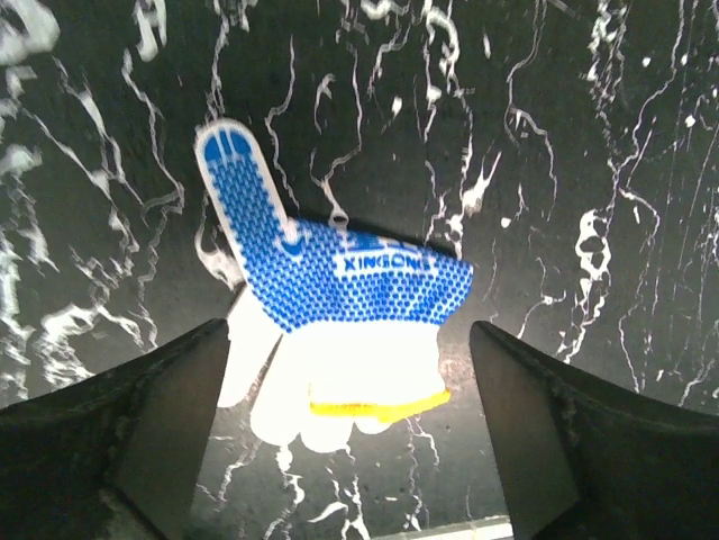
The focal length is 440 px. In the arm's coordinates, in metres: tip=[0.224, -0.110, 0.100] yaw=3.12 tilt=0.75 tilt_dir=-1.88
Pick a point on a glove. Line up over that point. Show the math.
Glove: at (357, 303)
Where the gripper would land: (312, 288)
Offset right in the picture ≈ 0.021 m
Offset up in the picture ≈ -0.007 m
Picture right, in the arm's axes = (cos(yaw), sin(yaw)) = (cos(3.12), sin(3.12)) = (-1.000, 0.022)
Picture up, in the arm's axes = (-sin(yaw), cos(yaw)) = (-0.022, -1.000)
Move = offset right × picture right + offset up × picture up = 0.021 × (-1.000, 0.022) + (-0.007) × (-0.022, -1.000) = (-0.021, 0.007) m
Goal = tip + move = (0.224, -0.110) + (-0.021, 0.007) = (0.203, -0.103) m
Length of the move = √((-0.021)² + 0.007²) = 0.022 m
Already lined up (within 0.02 m)? 0.022 ≥ 0.02, so no
